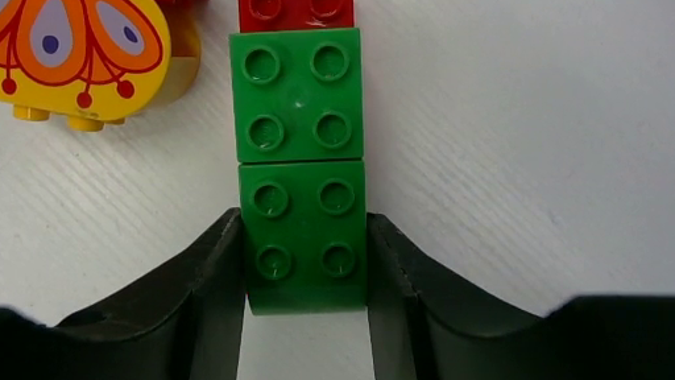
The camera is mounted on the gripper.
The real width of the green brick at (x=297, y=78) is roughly 3.1 centimeters.
